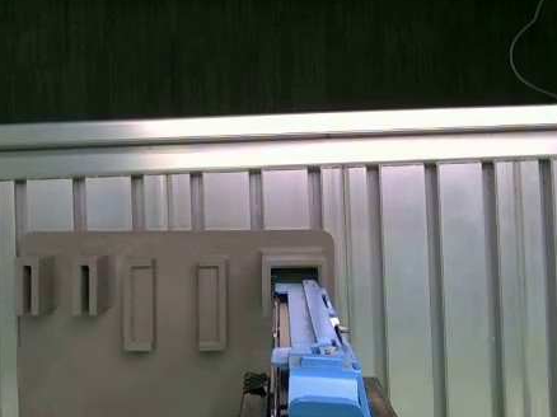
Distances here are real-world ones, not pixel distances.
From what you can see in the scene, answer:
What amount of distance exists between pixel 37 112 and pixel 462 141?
1062 mm

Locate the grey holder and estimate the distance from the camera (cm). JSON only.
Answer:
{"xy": [129, 376], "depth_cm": 33.2}

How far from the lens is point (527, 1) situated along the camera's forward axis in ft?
3.793

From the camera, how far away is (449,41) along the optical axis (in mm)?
1154

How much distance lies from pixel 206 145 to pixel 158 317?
0.383ft

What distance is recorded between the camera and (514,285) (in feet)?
1.137

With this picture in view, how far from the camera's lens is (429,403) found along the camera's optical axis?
0.348 m

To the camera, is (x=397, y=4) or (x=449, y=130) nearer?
(x=449, y=130)

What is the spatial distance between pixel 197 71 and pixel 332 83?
1.023 feet

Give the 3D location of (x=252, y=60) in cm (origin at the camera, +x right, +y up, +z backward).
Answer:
(-6.0, 34.2, -114.5)

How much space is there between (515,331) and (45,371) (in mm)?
317

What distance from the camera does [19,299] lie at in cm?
31.2

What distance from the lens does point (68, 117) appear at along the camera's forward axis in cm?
114.2

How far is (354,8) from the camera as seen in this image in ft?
3.759

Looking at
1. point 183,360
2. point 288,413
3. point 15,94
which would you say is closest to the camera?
point 288,413

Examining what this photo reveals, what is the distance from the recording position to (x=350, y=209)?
0.342 m

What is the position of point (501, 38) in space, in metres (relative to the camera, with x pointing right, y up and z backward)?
(0.527, 0.401, -1.157)

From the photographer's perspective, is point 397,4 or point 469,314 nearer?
point 469,314
